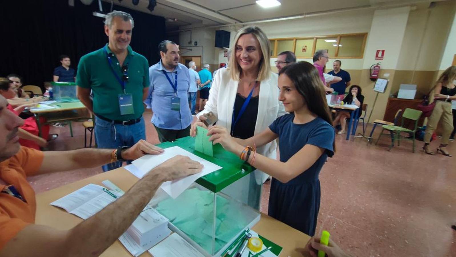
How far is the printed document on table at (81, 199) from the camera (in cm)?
97.9
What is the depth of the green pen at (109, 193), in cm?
103.9
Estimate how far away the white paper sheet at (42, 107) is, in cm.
318.6
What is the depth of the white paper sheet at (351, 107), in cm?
485.9
